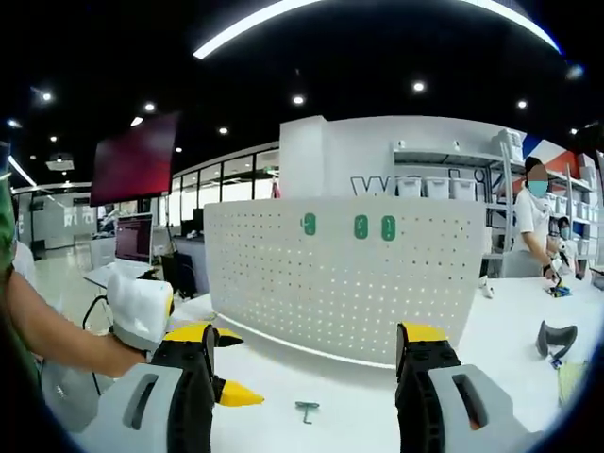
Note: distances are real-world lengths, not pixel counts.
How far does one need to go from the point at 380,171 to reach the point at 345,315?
2558 mm

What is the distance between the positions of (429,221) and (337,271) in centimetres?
20.2

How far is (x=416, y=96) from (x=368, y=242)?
313.2 cm

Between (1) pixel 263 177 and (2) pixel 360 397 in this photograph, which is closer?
(2) pixel 360 397

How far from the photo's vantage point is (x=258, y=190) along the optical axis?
4.04 metres

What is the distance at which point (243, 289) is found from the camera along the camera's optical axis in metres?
0.52

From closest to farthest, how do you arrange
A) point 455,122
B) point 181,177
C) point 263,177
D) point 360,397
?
point 360,397 → point 455,122 → point 263,177 → point 181,177

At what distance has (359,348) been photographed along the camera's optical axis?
0.38m

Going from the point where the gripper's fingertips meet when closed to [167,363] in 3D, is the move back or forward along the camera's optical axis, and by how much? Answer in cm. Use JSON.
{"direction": "back", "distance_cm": 6.5}

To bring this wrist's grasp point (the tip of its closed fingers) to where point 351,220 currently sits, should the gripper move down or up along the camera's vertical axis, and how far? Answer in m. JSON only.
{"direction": "up", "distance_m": 0.080}

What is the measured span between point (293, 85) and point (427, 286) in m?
3.25

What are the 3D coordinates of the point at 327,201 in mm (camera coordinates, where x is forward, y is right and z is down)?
(384, 43, -63)

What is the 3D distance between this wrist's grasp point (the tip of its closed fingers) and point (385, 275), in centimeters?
25.9

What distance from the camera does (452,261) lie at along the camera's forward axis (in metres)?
0.28

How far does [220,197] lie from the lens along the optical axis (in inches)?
179.58

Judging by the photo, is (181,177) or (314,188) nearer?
(314,188)

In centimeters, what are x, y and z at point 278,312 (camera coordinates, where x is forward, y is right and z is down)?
(46.9, -6.5, 19.8)

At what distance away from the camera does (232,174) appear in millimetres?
4342

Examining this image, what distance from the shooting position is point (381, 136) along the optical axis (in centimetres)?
245.1

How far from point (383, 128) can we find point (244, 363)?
3.01 m

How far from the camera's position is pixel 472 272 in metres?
0.27

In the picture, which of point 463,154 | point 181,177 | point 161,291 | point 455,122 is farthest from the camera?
point 181,177

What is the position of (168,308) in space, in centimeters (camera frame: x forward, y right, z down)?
(16.4, -14.4, 7.8)

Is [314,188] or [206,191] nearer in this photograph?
[314,188]

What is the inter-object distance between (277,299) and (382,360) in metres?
0.29

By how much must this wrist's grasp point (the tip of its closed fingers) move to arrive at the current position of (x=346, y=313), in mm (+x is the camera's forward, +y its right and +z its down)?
(260, 76, 112)

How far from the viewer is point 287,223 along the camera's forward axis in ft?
1.41
